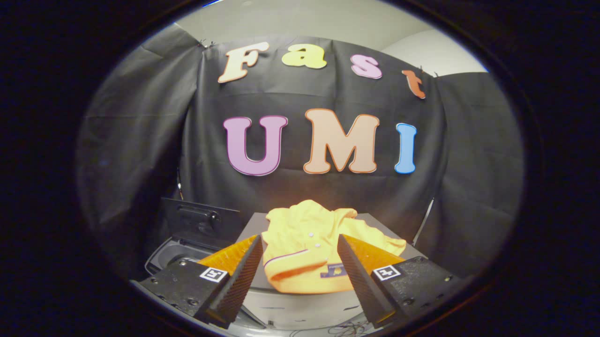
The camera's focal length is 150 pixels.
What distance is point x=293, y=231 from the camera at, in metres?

0.293 metres.

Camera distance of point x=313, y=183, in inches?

25.6 inches.

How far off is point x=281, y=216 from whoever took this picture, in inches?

14.2 inches.

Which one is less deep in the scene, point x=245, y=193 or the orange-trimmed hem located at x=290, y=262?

The orange-trimmed hem located at x=290, y=262.

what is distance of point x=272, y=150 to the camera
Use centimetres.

62.4 centimetres.

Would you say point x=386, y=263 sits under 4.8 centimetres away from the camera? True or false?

False.

